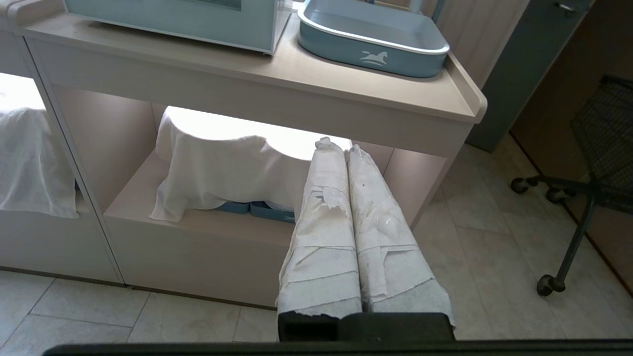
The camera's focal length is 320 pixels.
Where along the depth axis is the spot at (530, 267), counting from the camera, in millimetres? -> 1577 mm.
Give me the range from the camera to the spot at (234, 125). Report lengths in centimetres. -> 86.1 cm.
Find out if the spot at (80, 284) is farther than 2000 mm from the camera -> No.
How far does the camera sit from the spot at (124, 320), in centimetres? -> 106.9 cm.
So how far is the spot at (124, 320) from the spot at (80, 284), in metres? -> 0.219 m.
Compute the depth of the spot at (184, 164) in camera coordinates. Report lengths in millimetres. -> 858 mm.
